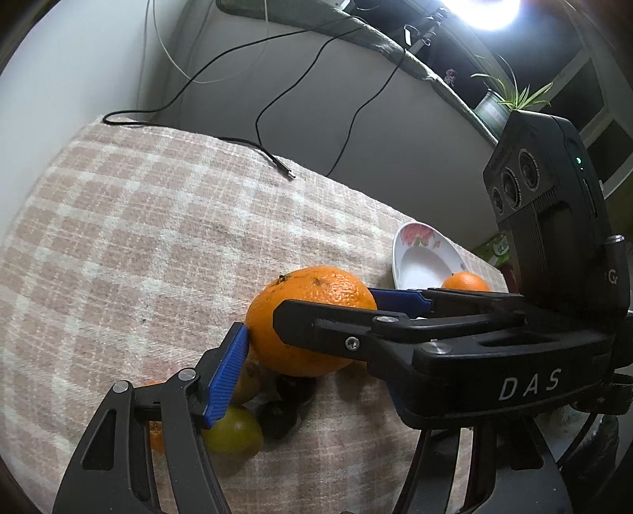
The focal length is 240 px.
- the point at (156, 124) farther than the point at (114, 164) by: 41 mm
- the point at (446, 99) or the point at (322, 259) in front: the point at (322, 259)
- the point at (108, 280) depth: 112 mm
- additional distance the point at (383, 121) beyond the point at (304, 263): 246 mm
